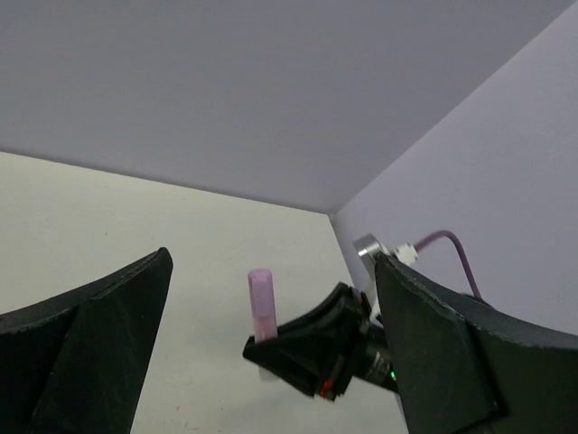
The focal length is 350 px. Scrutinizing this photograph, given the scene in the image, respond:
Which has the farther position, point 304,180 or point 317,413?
point 304,180

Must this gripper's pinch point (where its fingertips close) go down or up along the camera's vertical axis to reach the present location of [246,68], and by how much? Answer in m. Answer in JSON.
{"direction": "up", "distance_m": 0.275}

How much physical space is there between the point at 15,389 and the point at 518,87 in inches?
35.58

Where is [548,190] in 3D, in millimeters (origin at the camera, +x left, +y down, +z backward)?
(-495, -55, -663)

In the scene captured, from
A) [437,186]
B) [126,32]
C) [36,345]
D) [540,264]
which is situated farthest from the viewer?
[437,186]

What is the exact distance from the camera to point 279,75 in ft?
2.068

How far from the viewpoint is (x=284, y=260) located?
2.825 ft

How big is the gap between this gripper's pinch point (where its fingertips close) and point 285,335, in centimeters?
22.1

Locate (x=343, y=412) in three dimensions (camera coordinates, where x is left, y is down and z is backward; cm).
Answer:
(-11.3, 39.1, -70.9)

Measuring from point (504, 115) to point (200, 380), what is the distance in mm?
794

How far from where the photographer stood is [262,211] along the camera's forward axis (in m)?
0.915

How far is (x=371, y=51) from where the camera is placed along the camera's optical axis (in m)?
0.639

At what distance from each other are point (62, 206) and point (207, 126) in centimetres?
29.6

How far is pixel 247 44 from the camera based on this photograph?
1.858 feet

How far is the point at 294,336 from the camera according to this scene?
0.343 m

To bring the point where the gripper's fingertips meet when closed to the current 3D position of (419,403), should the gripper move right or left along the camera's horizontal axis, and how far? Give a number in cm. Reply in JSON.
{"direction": "right", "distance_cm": 4.3}

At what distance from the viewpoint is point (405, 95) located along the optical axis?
0.751 metres

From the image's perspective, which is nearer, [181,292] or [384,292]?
[384,292]

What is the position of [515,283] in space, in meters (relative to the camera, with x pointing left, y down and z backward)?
(-0.445, 0.125, -0.684)

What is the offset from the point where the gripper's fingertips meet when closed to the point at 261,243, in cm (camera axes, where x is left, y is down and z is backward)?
(5.7, 4.0, -69.9)

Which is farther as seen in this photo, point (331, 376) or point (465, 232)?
point (465, 232)

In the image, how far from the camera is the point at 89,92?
56.4 cm

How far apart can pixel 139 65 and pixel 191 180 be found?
290mm

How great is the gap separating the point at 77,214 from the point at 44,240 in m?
0.074

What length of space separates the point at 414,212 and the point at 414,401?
83.1 centimetres

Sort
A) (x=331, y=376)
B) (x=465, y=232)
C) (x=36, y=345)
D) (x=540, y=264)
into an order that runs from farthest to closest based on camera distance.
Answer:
1. (x=465, y=232)
2. (x=540, y=264)
3. (x=331, y=376)
4. (x=36, y=345)

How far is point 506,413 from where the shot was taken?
0.065 metres
